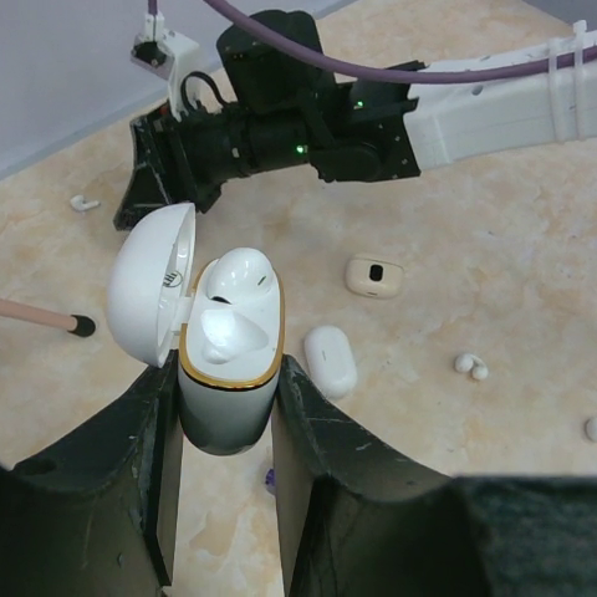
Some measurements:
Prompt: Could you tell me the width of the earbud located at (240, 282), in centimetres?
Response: Edge to edge, the earbud located at (240, 282) spans 1.5 cm.

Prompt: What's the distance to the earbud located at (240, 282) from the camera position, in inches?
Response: The earbud located at (240, 282) has a depth from the camera of 4.8 in.

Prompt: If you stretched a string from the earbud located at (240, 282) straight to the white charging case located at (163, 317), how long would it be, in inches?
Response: The vector from the earbud located at (240, 282) to the white charging case located at (163, 317) has a length of 0.7 in.

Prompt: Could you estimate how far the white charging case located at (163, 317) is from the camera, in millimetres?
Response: The distance between the lens and the white charging case located at (163, 317) is 116 mm.

